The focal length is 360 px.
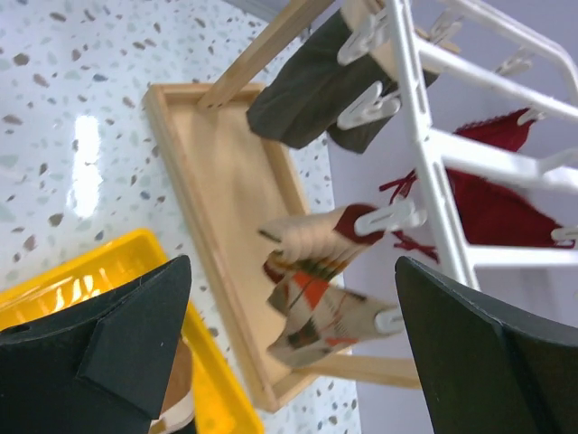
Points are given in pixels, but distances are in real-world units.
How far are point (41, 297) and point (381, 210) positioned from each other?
441 mm

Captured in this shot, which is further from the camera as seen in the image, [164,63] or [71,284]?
[164,63]

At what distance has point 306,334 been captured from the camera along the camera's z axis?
328 millimetres

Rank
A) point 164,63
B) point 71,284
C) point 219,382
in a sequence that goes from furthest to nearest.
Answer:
point 164,63 > point 219,382 > point 71,284

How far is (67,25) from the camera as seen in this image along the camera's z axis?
1.791 ft

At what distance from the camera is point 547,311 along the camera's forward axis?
0.520 m

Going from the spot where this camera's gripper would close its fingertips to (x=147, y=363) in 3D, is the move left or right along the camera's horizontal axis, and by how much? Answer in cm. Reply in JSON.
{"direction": "left", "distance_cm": 4.4}

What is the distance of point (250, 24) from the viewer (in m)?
0.800

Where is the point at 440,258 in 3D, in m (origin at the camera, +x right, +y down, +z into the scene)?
(0.096, 0.024, 0.236)

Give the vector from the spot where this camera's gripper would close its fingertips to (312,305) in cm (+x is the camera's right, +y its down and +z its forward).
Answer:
(1.6, 5.6, 17.1)

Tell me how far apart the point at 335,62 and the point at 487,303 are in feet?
1.250

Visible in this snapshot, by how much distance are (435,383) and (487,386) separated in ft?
0.103

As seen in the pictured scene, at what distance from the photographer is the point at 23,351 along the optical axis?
0.058 meters

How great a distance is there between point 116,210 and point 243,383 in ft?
1.164

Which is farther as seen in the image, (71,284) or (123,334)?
(71,284)

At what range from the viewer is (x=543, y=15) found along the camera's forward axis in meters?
0.531

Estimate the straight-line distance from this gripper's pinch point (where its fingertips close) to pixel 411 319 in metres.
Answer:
0.051

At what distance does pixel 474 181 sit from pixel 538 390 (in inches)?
19.38

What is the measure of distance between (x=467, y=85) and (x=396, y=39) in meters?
0.410

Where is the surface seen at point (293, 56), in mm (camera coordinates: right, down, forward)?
(-4, -210, 448)

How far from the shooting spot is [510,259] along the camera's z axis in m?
0.263

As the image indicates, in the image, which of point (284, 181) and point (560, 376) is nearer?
point (560, 376)

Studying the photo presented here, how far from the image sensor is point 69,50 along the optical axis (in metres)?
0.540

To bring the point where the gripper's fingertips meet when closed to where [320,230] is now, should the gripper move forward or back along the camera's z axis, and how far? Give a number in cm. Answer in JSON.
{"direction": "forward", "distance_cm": 15.3}

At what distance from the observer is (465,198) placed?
1.671 feet

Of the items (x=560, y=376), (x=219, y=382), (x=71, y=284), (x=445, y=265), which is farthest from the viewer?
(x=219, y=382)

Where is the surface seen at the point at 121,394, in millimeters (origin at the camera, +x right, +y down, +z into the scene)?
(-45, 44, 90)
